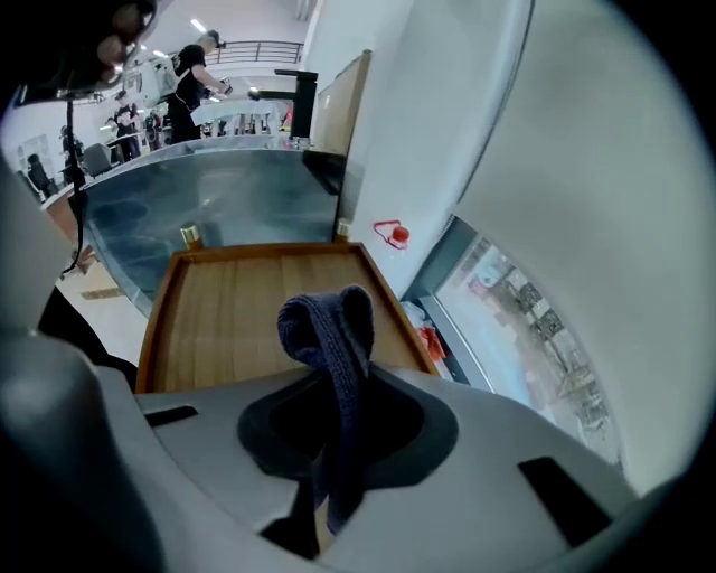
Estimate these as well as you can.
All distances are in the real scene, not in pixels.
The estimated distance from the spot at pixel (235, 297) to the spot at pixel (406, 353) is 21.6 cm.
Relative to the camera, the spot at pixel (481, 229) sits at a depth of 27.0 cm.
The range from the camera to the spot at pixel (406, 353) is 18.8 cm.
A straight line from the spot at pixel (481, 229) to the spot at pixel (469, 194) would be 8.1 cm long.
Relative to the camera, the spot at pixel (416, 259) sits at a depth of 44.8 cm.
Measured from the camera, the spot at pixel (429, 171) is 26.9 cm away.
The depth of the spot at pixel (235, 297) is 17.7 cm.
